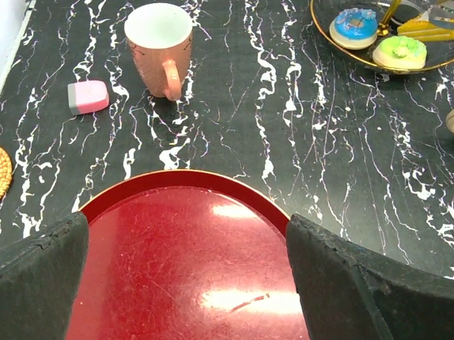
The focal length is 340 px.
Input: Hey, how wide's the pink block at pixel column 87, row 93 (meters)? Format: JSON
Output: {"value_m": 0.053}
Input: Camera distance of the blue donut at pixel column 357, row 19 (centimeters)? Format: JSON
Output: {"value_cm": 51.2}
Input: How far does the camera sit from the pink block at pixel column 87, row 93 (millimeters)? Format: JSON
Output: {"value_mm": 467}
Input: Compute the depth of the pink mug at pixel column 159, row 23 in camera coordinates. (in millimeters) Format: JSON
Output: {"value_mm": 417}
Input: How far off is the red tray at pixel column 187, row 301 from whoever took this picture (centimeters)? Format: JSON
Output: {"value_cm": 35.8}
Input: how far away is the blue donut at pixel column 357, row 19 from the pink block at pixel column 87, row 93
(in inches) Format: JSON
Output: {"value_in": 16.3}
